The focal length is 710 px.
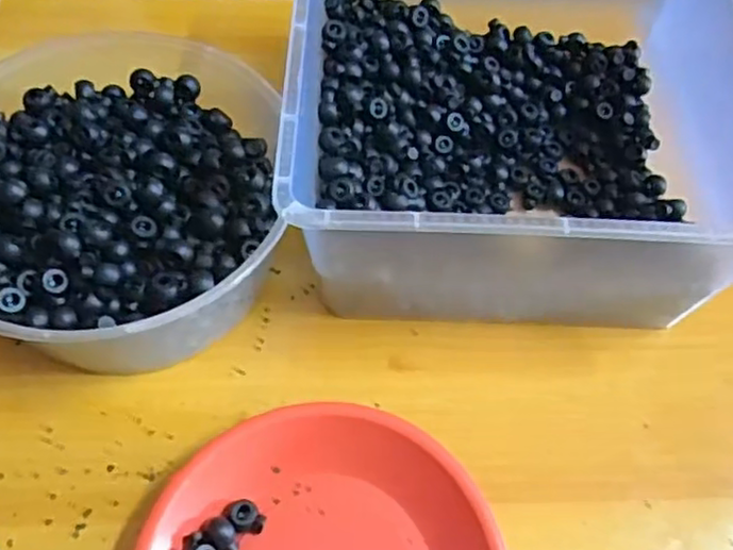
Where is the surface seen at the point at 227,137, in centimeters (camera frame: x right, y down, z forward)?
(-9.3, -9.2, 47.8)

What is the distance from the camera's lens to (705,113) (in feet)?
1.596

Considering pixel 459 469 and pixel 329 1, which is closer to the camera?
pixel 459 469

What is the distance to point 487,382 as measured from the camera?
0.460 m

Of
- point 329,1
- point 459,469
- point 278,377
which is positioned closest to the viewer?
point 459,469

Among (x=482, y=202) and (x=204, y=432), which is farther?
(x=482, y=202)

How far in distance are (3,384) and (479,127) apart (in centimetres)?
37.1

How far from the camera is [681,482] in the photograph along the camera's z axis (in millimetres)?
439

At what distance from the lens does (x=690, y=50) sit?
19.79 inches

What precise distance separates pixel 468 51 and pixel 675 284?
24.1 centimetres

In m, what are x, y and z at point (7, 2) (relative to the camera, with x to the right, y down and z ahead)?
(-0.312, -0.238, 0.628)

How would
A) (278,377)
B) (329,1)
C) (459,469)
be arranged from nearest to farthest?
(459,469) < (278,377) < (329,1)

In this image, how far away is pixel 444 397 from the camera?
0.456 m

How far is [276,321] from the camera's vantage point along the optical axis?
486mm

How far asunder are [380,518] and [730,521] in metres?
0.210

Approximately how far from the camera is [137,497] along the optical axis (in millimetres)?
423

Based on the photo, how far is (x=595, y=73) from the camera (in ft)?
1.847

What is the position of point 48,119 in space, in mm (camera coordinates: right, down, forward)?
(-203, -100, 462)

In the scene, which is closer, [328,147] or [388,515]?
[388,515]

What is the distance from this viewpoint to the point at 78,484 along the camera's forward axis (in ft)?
1.395

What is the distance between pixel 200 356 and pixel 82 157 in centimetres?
14.6

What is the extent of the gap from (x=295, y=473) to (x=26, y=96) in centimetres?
29.9

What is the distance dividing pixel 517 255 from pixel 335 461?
0.553ft
